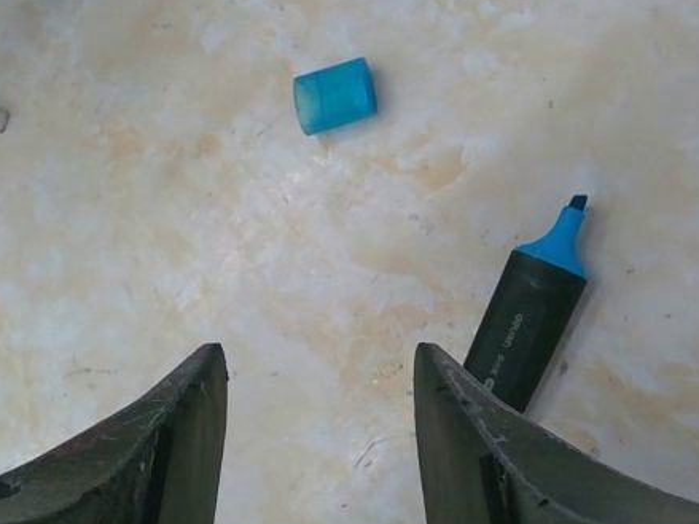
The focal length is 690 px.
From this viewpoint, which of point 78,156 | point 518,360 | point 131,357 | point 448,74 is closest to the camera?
point 518,360

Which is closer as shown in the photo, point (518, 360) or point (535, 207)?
point (518, 360)

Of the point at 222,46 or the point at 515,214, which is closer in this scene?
the point at 515,214

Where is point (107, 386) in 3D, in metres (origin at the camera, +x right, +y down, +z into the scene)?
(-0.112, 0.057, 0.315)

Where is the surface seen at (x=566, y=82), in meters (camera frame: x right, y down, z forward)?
(0.081, -0.068, 0.260)

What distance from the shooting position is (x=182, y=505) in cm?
9.9

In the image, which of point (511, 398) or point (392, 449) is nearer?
point (511, 398)

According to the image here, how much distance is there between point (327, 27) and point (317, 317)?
12.8 cm

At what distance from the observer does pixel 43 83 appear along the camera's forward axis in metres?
0.365

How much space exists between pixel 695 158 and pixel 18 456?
0.321m

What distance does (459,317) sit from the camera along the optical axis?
10.23 inches

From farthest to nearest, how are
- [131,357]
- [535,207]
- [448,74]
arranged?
1. [131,357]
2. [448,74]
3. [535,207]

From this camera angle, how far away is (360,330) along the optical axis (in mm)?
274

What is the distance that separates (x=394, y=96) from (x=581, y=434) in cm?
15.0

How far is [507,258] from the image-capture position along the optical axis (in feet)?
0.842

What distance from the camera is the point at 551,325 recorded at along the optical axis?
23.4 centimetres

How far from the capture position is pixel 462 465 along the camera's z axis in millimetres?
95

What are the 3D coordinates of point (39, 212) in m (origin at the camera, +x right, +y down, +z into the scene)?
(-0.159, -0.025, 0.350)

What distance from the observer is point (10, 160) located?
0.364 metres

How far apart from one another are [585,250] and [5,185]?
0.294 m

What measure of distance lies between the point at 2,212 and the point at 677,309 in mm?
323

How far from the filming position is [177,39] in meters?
0.335

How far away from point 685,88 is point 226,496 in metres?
0.235
